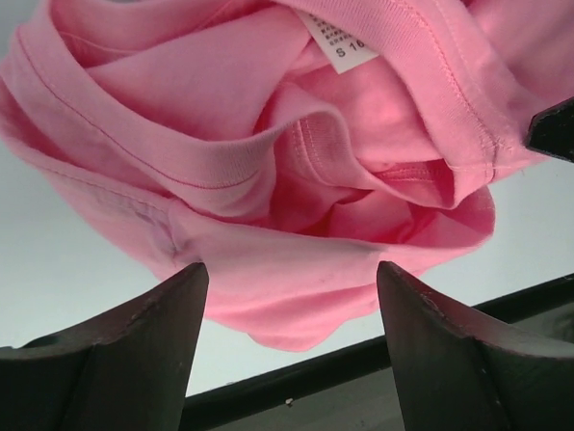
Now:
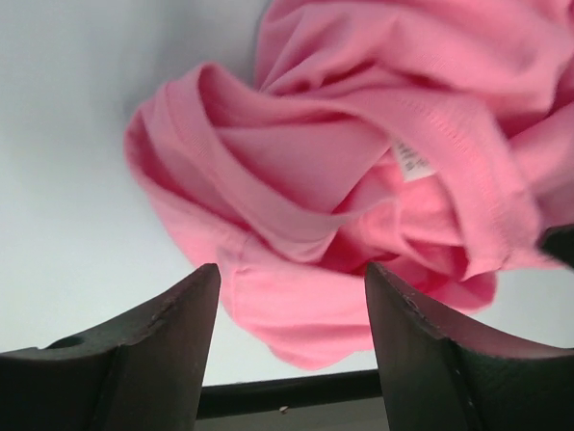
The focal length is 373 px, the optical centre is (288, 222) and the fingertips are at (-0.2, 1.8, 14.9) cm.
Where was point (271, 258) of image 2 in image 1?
[208, 227]
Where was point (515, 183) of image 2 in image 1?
[483, 52]
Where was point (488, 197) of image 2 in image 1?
[454, 77]
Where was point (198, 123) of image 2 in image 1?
[65, 67]
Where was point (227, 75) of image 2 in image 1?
out of view
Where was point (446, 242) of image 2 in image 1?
[419, 158]
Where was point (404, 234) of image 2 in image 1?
[365, 161]
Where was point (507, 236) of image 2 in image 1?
[486, 126]
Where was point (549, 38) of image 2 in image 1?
out of view
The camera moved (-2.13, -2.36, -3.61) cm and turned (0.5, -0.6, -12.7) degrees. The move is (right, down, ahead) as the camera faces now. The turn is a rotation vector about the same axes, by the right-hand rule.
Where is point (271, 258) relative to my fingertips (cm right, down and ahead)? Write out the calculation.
Same point in image 1: (208, 227)
Lens distortion: small
Without the rotation = (208, 227) rotated by (-0.5, 0.6, 12.7) degrees = (213, 213)
Disparity in x = 213 − 271 = -58 px
Pixels from centre = 213 − 288 = -75 px
Depth = (focal length × move right − pixels from centre × move ahead) / disparity = (373 × (-2.13) − (-75) × (-3.61)) / (-58) = (-794.49 − 270.75) / (-58) = -1065.24 / (-58) = 18.4 cm
Right of the camera = (x − centre x) × depth / focal length = (271 − 288) × 18.4 / 373 = -0.8 cm
Down from the camera = (y − centre y) × depth / focal length = (258 − 222) × 18.4 / 373 = 1.8 cm
Offset = (right, down, depth) − fingertips = (-0.8, 1.8, 18.4) − (-0.2, 1.8, 14.9) = (-0.6, 0.0, 3.5) cm
Between the fingers? no
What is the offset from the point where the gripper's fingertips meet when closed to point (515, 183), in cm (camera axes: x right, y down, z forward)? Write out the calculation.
Same point in image 1: (483, 52)
Lens distortion: small
Without the rotation = (483, 52) rotated by (-0.5, 0.6, 12.7) degrees = (520, 102)
Disparity in y = 102 − 183 = -81 px
Pixels from centre = 102 − 222 = -120 px
Depth = (focal length × move down − pixels from centre × move ahead) / disparity = (373 × (-2.36) − (-120) × (-3.61)) / (-81) = (-880.28 − 433.2) / (-81) = -1313.48 / (-81) = 16.2 cm
Right of the camera ≈ 10.1 cm
Down from the camera ≈ -1.7 cm
Offset = (right, down, depth) − fingertips = (10.1, -1.7, 16.2) − (-0.2, 1.8, 14.9) = (10.3, -3.5, 1.3) cm
Between the fingers? no
